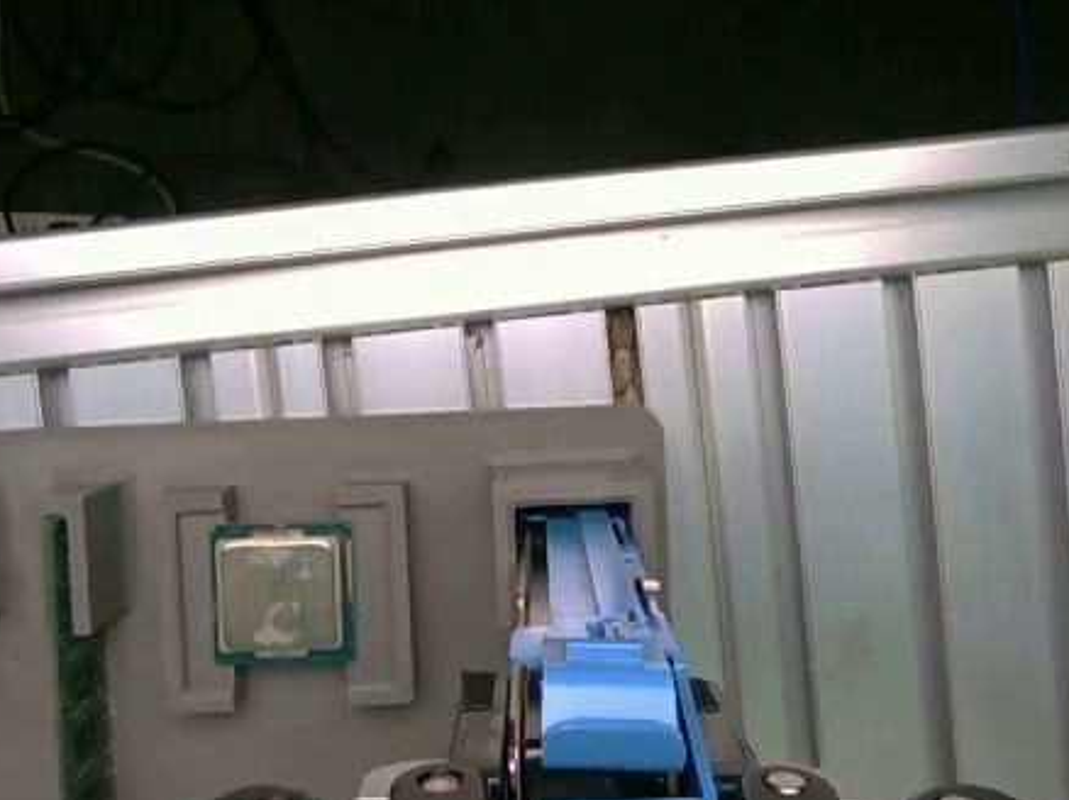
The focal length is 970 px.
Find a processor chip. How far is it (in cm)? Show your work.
Location: (281, 591)
Edge pixels: (210, 596), (352, 589)
Span in pixels = √((352 − 210)² + (596 − 589)²) = 142 px
Real span ≈ 3.6 cm
Distance from the camera = focal length × real span / span in pixels = 970 × 3.6 / 142 = 24.6 cm
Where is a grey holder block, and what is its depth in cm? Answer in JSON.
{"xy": [423, 474], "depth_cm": 26.1}
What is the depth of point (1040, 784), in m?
0.278
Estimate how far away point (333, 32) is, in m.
1.083
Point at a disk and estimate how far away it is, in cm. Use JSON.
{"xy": [608, 713], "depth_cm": 12.0}
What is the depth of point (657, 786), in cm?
11.9
